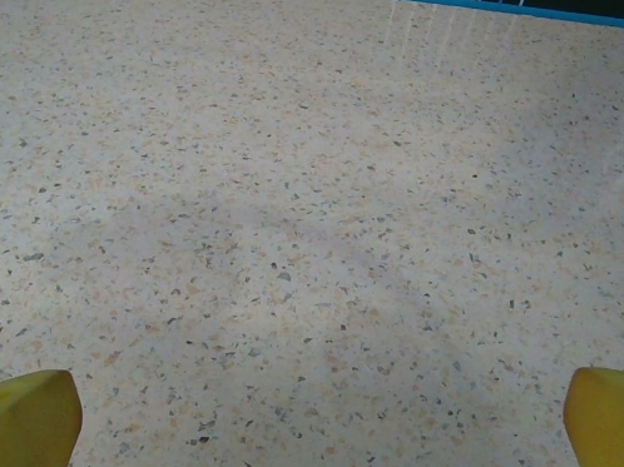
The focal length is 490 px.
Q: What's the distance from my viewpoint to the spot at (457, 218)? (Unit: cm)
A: 23.2 cm from the camera.
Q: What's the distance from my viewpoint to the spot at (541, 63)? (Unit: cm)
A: 33.6 cm from the camera.
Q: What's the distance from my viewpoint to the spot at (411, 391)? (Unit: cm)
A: 17.5 cm from the camera.
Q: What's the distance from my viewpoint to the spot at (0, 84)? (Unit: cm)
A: 26.8 cm from the camera.
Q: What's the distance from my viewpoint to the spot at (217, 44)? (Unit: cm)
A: 31.5 cm from the camera.
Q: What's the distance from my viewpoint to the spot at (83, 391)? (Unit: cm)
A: 16.5 cm from the camera.
